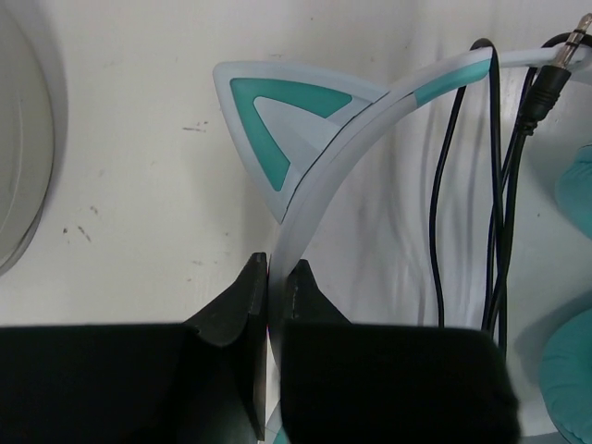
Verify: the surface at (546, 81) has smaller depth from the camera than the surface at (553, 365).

Yes

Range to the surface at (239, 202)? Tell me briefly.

About 18.8 cm from the camera.

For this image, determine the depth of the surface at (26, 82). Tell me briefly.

Close to 16.9 cm.

